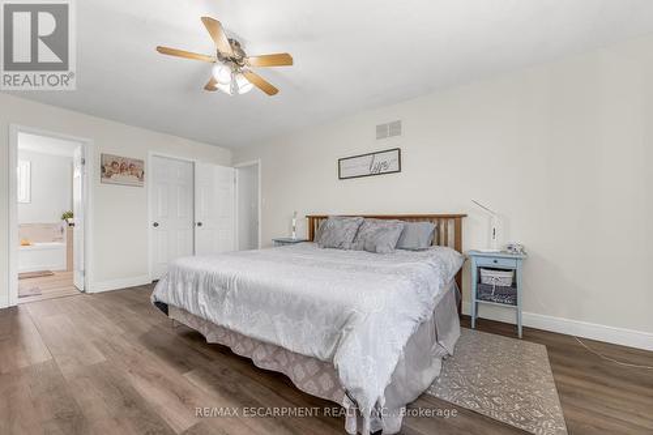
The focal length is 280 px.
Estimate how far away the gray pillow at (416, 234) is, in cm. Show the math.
Endpoints: (399, 236), (433, 236)
Physical size ~ 35.6 cm
Size in the image = 433 - 399 = 34 px
Depth = focal length * physical size / size in the image = 280 * 35.6 / 34 = 293.2 cm
